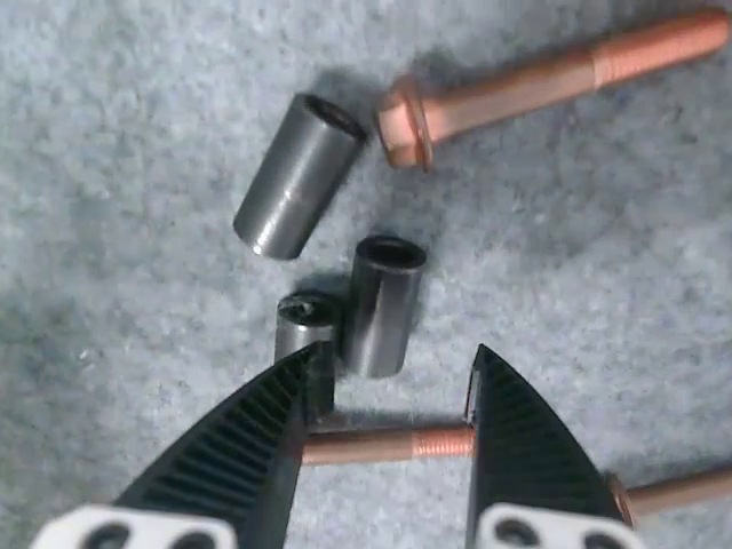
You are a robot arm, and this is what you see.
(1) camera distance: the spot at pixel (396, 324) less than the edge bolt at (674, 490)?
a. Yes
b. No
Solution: a.
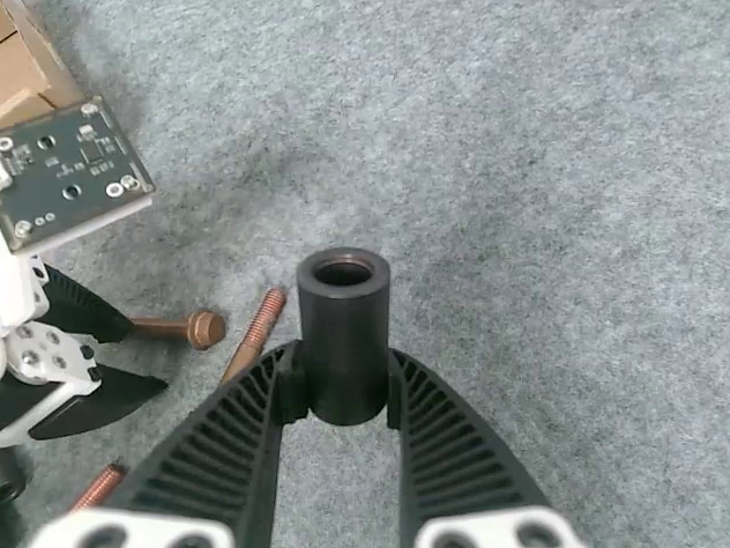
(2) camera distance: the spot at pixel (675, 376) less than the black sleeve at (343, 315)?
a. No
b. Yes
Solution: a.
